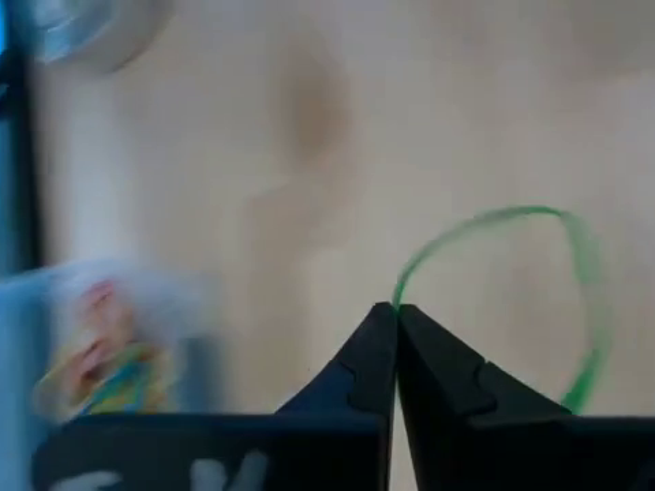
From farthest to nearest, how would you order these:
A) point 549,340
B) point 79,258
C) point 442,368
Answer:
point 79,258 > point 549,340 > point 442,368

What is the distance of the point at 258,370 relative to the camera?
0.946 feet

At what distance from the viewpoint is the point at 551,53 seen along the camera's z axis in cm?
22.3

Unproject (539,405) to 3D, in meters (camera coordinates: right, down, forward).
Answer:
(0.030, 0.023, 0.060)

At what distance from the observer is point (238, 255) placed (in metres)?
0.302

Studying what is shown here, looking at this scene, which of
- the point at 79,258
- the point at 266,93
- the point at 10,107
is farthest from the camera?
the point at 10,107

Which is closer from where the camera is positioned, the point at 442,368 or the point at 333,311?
the point at 442,368

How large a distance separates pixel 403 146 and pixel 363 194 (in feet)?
0.119

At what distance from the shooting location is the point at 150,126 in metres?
0.344

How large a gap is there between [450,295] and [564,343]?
6.1cm

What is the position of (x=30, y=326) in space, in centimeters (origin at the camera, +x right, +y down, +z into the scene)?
(-24.9, 6.8, 38.6)

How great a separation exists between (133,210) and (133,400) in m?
0.140

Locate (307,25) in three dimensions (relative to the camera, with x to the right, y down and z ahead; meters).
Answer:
(-0.012, -0.143, 0.289)

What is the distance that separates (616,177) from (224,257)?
0.237 meters

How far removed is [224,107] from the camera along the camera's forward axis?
31.5 cm

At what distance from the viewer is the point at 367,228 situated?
0.859 ft

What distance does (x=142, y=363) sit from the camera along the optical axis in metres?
0.298

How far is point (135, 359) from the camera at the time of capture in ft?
0.987

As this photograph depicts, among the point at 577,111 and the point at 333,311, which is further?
the point at 333,311

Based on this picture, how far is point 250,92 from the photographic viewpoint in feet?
1.004

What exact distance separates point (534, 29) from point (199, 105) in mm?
224

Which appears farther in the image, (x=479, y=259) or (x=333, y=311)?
(x=333, y=311)

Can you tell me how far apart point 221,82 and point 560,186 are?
23.3 centimetres
